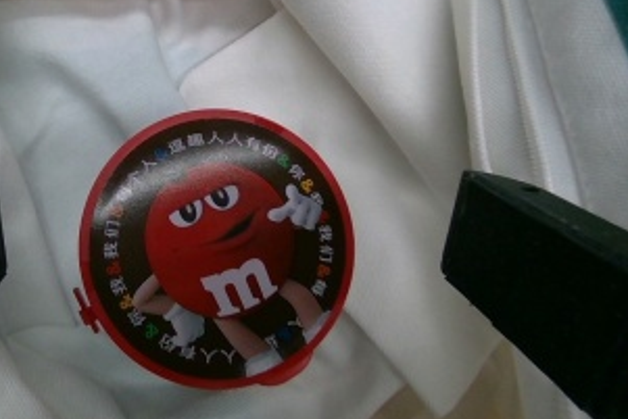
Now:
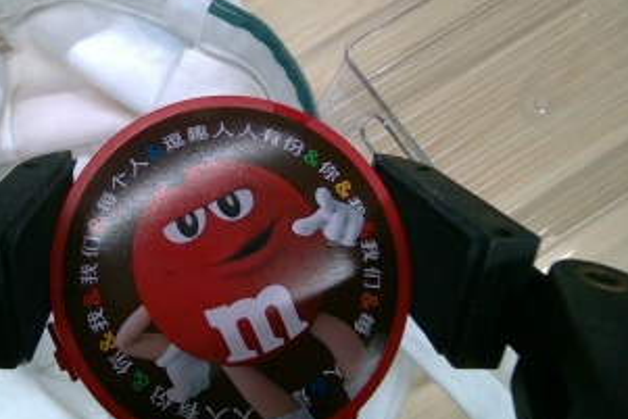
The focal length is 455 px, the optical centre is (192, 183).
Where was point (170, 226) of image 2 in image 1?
moved
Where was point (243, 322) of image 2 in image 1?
moved
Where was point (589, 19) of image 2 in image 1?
out of view
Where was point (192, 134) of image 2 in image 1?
moved
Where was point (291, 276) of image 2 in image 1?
moved
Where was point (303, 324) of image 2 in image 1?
moved
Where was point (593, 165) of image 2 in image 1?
out of view
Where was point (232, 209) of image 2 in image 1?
moved
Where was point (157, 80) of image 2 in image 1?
out of view
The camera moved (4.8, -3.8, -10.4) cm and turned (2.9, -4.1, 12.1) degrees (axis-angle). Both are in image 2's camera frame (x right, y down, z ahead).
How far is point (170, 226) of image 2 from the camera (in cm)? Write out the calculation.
In image 1: it moved, so can't triangulate
Depth ≈ 7.2 cm
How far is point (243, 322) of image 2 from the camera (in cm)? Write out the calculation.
In image 1: it moved, so can't triangulate
Depth ≈ 7.0 cm
